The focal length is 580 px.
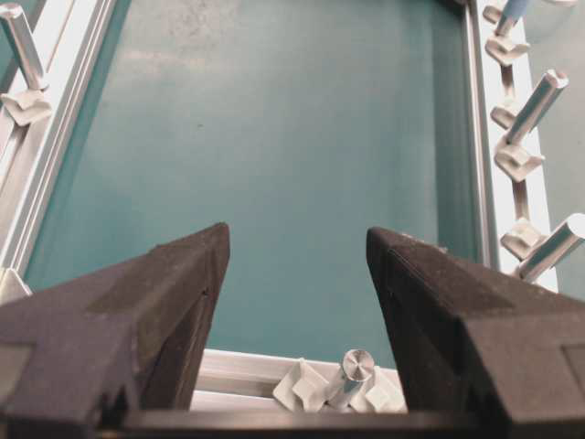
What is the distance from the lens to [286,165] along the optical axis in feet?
1.143

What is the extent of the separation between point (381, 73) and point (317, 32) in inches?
2.12

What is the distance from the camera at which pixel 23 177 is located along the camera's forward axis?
0.986 ft

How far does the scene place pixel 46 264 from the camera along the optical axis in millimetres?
306

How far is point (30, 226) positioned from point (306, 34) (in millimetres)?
220

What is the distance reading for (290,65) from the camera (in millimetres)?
385

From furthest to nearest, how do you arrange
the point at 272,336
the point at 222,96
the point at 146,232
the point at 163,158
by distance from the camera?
the point at 222,96
the point at 163,158
the point at 146,232
the point at 272,336

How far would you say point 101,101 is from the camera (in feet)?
1.180

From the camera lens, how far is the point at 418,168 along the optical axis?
35.5cm

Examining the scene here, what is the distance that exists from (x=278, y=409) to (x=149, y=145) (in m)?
0.175

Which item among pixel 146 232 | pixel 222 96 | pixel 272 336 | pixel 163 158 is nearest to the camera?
pixel 272 336

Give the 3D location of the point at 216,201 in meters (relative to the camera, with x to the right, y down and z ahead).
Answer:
(-0.039, -0.007, 0.333)

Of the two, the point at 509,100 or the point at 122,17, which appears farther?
the point at 122,17

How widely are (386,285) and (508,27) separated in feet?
0.955

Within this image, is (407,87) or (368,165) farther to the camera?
(407,87)

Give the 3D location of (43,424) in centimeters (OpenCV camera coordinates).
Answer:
(-2.5, 2.2, 6.1)

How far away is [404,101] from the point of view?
379 millimetres

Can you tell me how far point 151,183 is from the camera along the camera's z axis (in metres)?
0.335

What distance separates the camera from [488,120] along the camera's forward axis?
34.1 centimetres

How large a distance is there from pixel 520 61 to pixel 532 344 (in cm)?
33.5

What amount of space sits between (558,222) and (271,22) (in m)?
0.228

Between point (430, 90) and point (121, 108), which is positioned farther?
point (430, 90)

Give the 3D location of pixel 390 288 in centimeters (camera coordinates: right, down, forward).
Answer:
(2.4, 1.7, 13.0)
